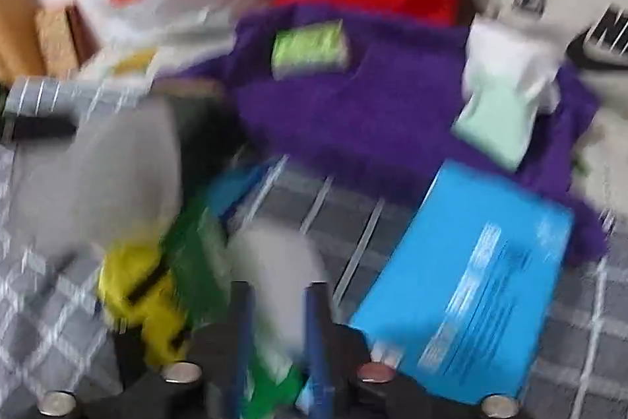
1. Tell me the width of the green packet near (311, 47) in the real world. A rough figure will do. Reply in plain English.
To grasp the green packet near (311, 47), the gripper must open about 8 cm.
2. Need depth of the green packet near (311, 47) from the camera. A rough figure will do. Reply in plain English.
From the viewpoint of this photo, the green packet near (311, 47) is 40 cm away.
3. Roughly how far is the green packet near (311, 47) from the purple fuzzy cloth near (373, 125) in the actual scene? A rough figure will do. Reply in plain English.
The 3D distance between the green packet near (311, 47) and the purple fuzzy cloth near (373, 125) comes to 12 cm.
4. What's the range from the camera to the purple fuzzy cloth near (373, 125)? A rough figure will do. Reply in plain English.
The range from the camera to the purple fuzzy cloth near (373, 125) is 33 cm.
